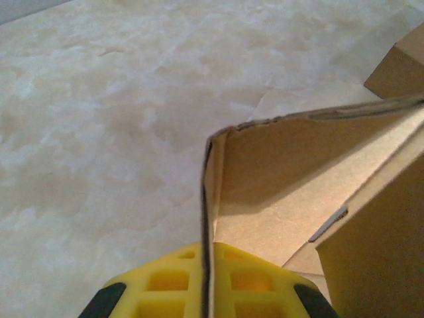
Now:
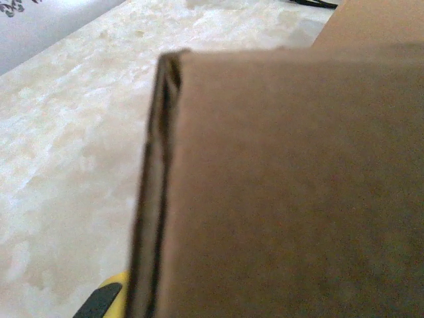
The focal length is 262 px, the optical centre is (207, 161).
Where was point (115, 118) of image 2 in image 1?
[229, 41]
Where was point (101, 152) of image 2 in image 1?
[215, 64]
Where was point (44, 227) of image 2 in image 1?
[167, 103]
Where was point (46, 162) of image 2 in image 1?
[171, 59]
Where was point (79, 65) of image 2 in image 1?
out of view
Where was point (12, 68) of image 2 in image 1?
out of view
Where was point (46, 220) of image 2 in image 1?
[168, 99]
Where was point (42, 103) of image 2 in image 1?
[170, 11]
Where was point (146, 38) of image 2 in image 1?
out of view
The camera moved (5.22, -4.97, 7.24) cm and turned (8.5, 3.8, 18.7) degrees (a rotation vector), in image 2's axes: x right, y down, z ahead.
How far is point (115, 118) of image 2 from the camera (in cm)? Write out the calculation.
Same point in image 1: (229, 41)
Lens distortion: small
With the camera's turn undone = (229, 41) rotated by (-8.5, -3.8, -18.7) degrees = (180, 87)
Shift in x = 180 - 115 = 65 px
Pixels from centre = 180 - 207 = -27 px
Depth = (focal length * move right - pixels from centre * move ahead) / shift = (262 * 5.22 - (-27) * 7.24) / 65 = (1367.64 - (-195.48)) / 65 = 1563.12 / 65 = 24.0 cm
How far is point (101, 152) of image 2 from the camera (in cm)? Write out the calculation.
Same point in image 1: (215, 64)
Lens distortion: small
With the camera's turn undone = (215, 64) rotated by (-8.5, -3.8, -18.7) degrees = (174, 110)
Shift in x = 174 - 101 = 73 px
Pixels from centre = 174 - 207 = -33 px
Depth = (focal length * move right - pixels from centre * move ahead) / shift = (262 * 5.22 - (-33) * 7.24) / 73 = (1367.64 - (-238.92)) / 73 = 1606.56 / 73 = 22.0 cm
